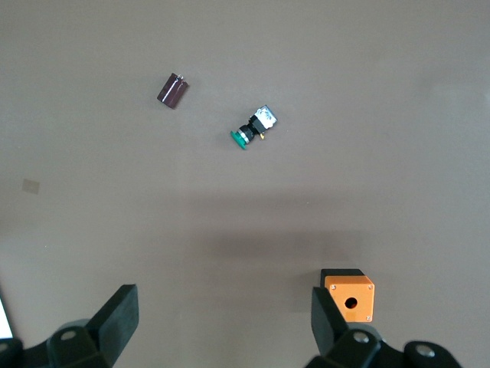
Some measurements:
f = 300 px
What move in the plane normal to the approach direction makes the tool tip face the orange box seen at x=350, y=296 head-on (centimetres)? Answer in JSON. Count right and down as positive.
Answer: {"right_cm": 19.2, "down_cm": 17.0}
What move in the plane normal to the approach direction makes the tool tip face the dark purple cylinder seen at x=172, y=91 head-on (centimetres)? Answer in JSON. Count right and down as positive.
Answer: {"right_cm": -11.0, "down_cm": -17.7}
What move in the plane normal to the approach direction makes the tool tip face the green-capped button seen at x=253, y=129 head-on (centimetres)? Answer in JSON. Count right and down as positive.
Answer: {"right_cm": 2.4, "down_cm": -11.4}
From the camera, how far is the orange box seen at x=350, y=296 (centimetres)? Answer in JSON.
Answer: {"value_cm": 50.8}
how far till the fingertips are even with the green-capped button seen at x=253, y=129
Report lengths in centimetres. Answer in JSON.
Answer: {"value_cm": 35.5}
